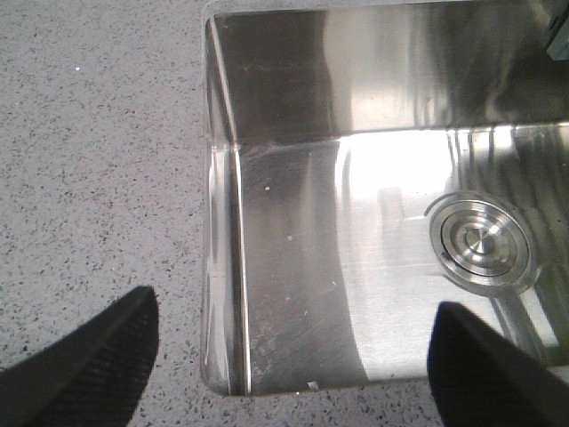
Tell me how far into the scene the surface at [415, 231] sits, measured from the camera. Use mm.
Roughly 510 mm from the viewpoint.

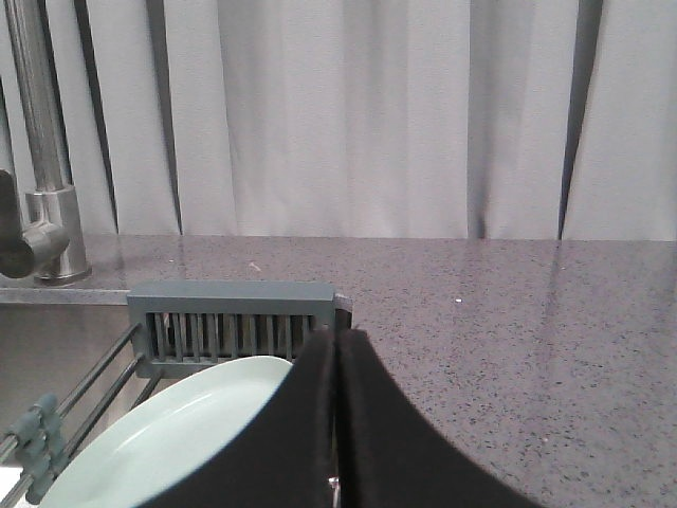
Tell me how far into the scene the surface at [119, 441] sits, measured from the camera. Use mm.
Roughly 371 mm from the viewpoint.

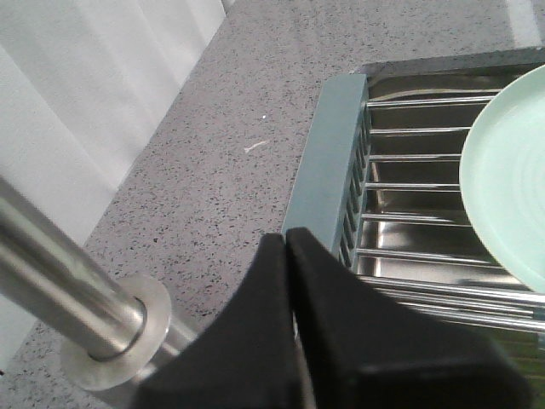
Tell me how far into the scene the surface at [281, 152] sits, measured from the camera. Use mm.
Roughly 337 mm from the viewpoint.

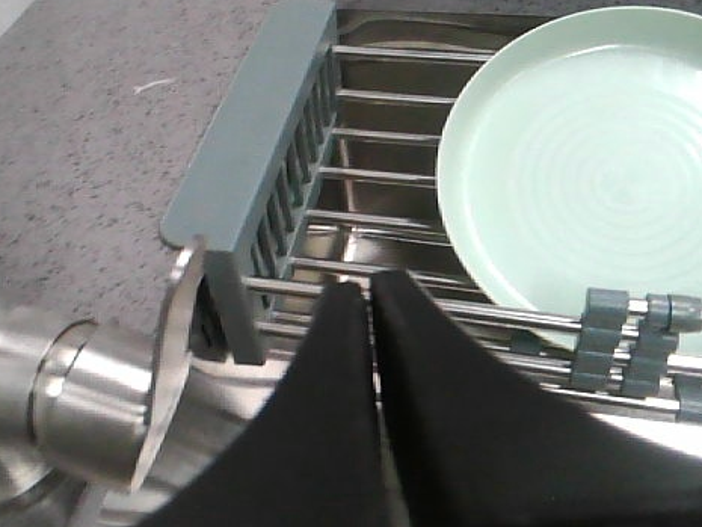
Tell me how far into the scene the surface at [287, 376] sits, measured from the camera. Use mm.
Roughly 89 mm from the viewpoint.

